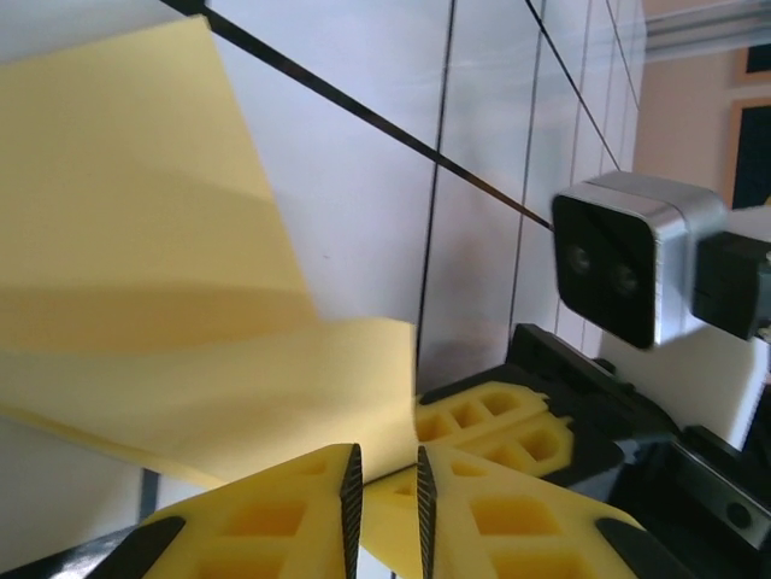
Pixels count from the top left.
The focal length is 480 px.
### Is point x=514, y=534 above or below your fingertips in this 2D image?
below

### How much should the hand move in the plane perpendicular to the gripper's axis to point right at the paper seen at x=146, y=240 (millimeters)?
45mm left, then 42mm up

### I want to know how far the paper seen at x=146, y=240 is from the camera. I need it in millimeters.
87mm

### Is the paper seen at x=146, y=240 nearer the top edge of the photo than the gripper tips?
yes

